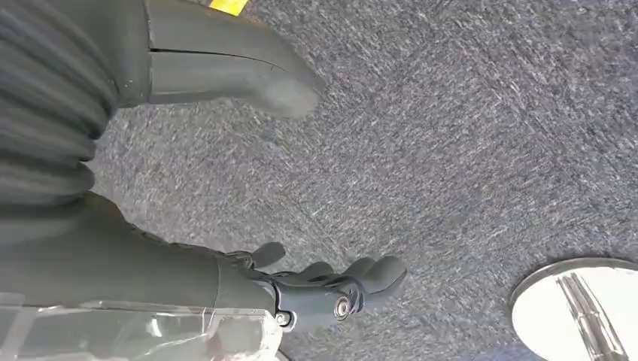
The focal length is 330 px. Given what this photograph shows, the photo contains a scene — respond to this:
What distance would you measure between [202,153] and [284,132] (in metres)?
0.281

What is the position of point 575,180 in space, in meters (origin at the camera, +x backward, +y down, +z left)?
(-0.653, -0.004, -0.518)

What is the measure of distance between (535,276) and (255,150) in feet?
2.515

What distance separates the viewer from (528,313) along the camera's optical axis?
0.810 metres

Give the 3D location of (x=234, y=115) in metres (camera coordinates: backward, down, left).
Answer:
(-0.850, -0.176, 0.222)

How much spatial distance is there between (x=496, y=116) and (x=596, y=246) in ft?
1.213

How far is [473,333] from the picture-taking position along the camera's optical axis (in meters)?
0.944

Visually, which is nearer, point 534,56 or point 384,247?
point 534,56

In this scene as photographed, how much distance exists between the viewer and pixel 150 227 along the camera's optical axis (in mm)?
1177

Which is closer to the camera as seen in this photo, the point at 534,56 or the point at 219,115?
the point at 534,56

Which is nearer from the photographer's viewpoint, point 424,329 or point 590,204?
point 590,204

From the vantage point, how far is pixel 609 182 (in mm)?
632

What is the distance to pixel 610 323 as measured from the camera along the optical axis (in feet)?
2.377

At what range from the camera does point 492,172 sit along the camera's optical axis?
0.702m

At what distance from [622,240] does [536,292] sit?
0.208 meters

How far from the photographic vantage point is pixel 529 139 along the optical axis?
644 millimetres

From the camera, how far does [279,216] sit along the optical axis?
0.971 m

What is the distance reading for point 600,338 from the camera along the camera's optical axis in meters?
0.705

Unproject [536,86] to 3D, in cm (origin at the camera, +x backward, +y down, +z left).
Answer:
(-59.8, -18.0, -40.4)

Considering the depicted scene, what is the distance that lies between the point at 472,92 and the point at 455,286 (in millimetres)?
523

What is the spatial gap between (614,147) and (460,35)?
35.5cm
